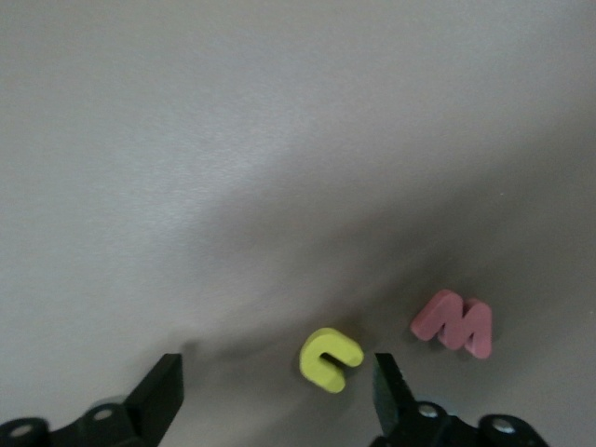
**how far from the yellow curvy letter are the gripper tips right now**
18 millimeters

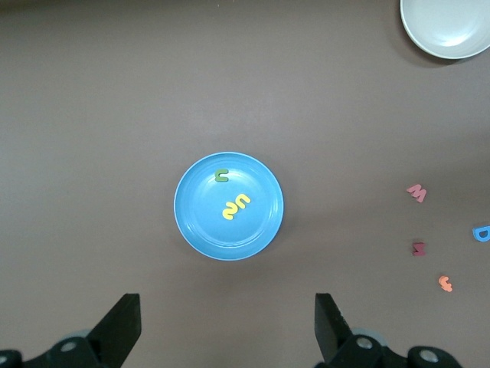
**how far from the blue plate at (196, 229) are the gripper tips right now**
395 millimeters

